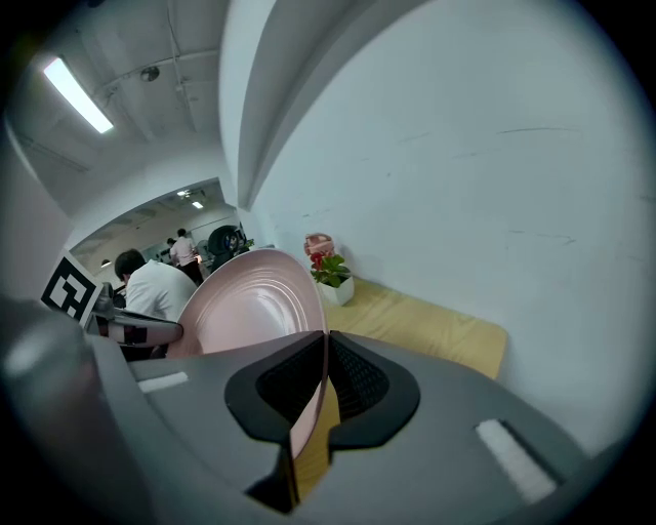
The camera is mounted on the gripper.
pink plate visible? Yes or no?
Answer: yes
